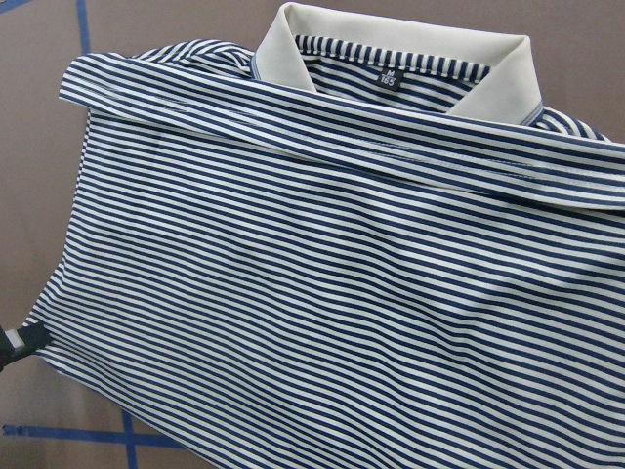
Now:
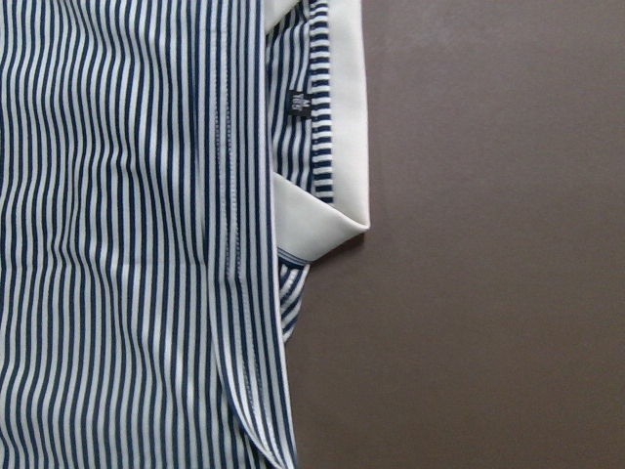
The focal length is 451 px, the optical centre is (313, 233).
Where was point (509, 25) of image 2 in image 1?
out of view
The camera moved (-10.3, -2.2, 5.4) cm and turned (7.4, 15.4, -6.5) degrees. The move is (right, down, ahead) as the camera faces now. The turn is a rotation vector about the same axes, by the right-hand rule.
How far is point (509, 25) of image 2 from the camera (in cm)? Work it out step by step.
Same point in image 1: out of view, so can't triangulate
Estimated depth ~ 25.8 cm
